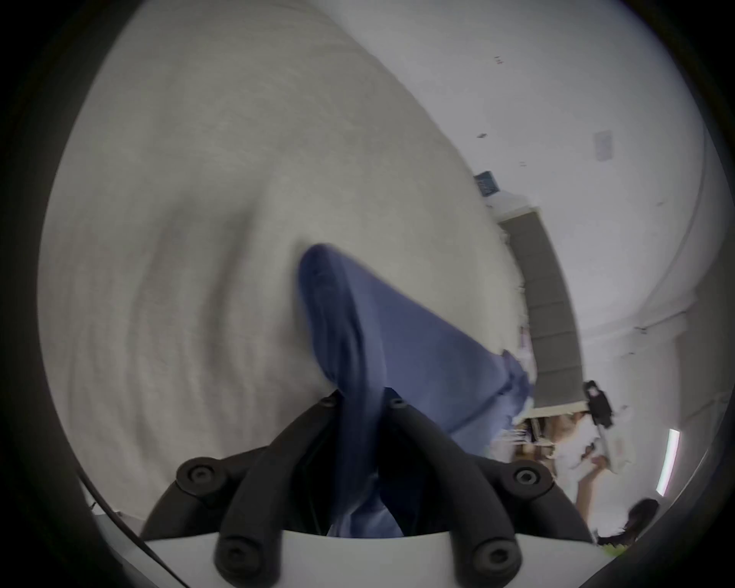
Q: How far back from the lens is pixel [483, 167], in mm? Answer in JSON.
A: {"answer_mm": 985}
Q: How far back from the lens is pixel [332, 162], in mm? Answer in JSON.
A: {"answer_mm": 151}
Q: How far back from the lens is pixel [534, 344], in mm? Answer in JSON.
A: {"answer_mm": 811}
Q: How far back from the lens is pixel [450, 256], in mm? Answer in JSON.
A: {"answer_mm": 294}
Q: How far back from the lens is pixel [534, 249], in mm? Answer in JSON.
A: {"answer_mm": 977}
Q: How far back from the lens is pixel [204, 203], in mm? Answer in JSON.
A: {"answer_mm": 78}
